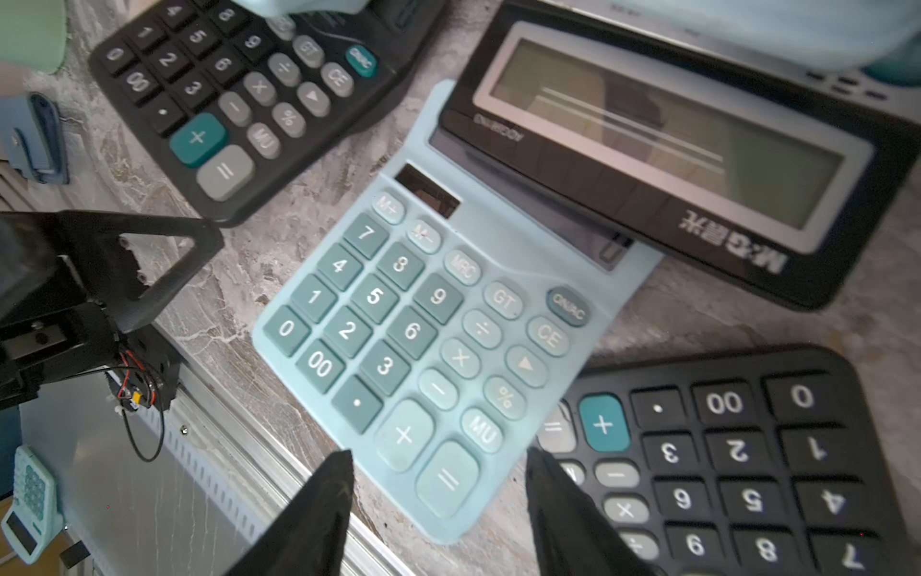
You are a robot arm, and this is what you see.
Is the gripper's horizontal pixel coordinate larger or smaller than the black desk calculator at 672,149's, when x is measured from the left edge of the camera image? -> smaller
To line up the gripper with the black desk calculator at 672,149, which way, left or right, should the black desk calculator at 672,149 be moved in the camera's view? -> left
